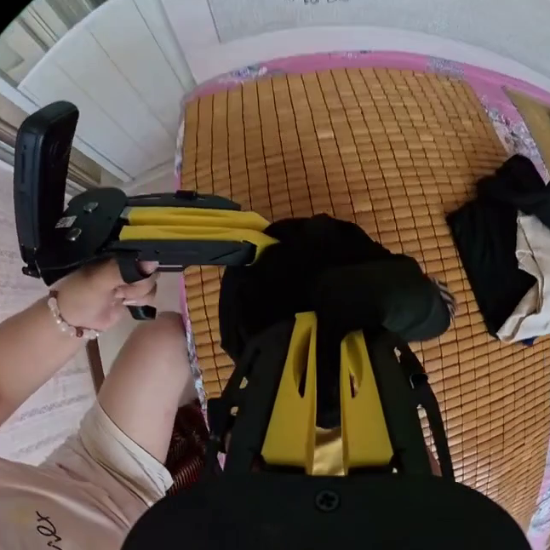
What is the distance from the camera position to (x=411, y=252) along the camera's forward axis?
1.337 ft

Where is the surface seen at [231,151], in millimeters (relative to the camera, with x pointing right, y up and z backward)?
(-108, 278, -510)

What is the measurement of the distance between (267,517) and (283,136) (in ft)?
1.915

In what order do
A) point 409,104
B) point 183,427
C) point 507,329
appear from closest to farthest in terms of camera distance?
1. point 507,329
2. point 409,104
3. point 183,427

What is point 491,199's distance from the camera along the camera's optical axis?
0.349 m

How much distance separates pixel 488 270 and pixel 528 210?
15.8 centimetres

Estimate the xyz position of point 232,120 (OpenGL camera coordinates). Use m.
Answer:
(-0.120, 0.375, -0.527)

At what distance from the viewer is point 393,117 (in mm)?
459

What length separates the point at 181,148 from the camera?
541 mm

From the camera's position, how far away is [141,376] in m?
0.417

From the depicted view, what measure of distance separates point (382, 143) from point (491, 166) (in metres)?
0.290

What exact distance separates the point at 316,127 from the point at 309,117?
3.5cm

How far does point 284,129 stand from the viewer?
49.7 cm

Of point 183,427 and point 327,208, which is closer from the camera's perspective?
point 327,208

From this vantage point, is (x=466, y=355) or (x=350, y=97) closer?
(x=466, y=355)

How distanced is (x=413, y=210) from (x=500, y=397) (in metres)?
0.466

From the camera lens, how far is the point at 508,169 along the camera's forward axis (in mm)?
343

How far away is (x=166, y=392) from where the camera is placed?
0.430m

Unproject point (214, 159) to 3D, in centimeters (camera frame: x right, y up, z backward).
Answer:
(-14.5, 26.1, -51.5)

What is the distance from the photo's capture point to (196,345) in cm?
45.7

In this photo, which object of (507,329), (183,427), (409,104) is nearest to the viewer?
(507,329)

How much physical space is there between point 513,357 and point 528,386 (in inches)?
4.23
